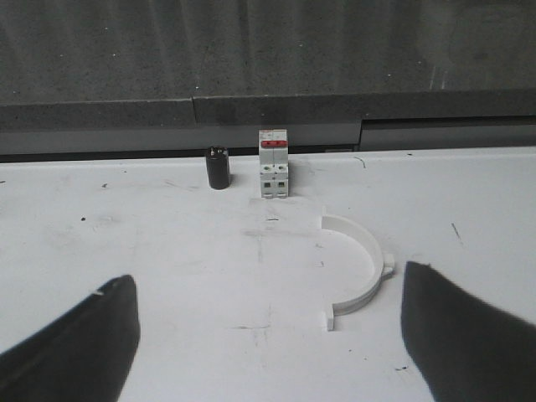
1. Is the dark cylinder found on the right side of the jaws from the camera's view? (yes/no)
no
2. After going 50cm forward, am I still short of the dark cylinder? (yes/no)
no
